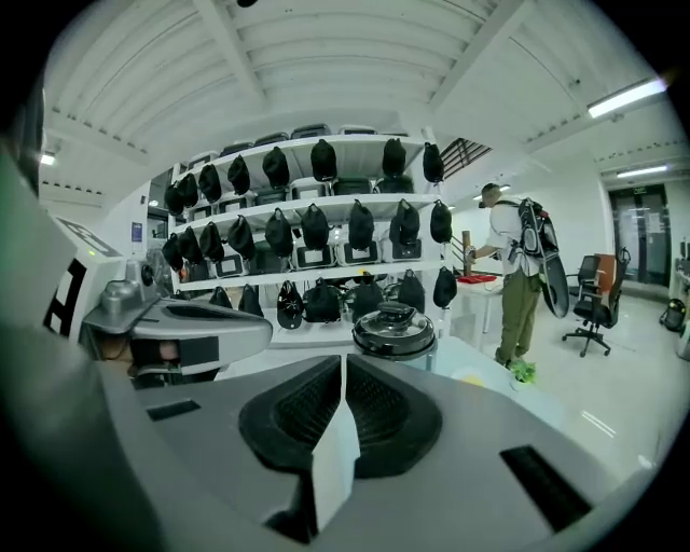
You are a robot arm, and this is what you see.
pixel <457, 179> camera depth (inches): 142.2
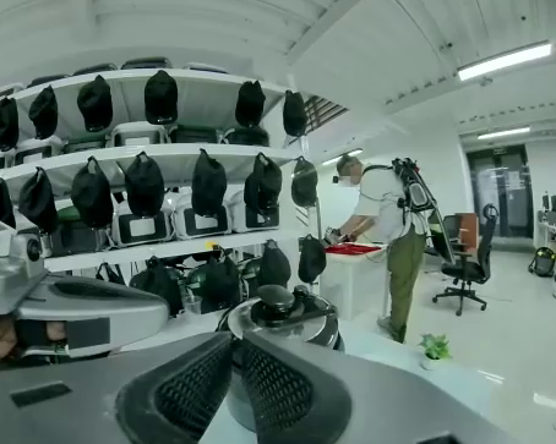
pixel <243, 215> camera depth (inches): 40.8
